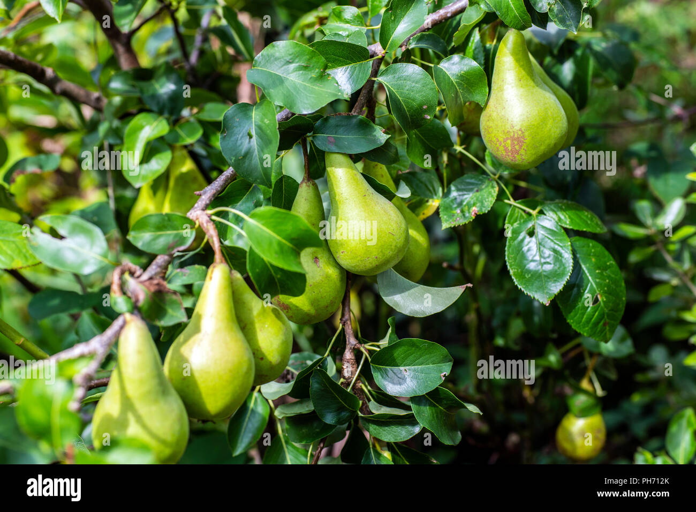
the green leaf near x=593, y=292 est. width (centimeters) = 5.3
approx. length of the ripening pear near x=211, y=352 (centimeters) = 8.9
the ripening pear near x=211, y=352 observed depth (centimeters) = 42.8
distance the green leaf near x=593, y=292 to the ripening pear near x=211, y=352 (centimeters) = 31.4
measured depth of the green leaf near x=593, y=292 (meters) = 0.588
